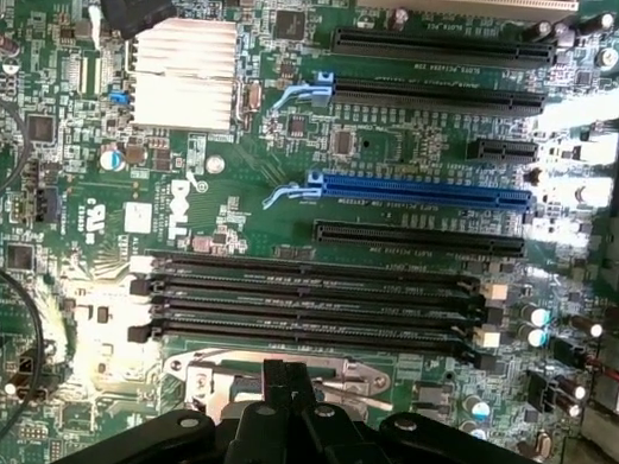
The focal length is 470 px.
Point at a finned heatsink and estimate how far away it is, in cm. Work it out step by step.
Pixel: (184, 58)
Endpoints: (180, 129), (186, 20)
Size in the image = sqrt((186 - 180)**2 + (129 - 20)**2) = 109 px
Real size ~ 4.4 cm
Distance from the camera = focal length * real size / size in the image = 470 * 4.4 / 109 = 19.0 cm
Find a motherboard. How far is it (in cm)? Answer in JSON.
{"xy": [346, 170], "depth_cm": 20.5}
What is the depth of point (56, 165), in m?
0.204
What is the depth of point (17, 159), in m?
0.205
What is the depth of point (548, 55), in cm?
18.8
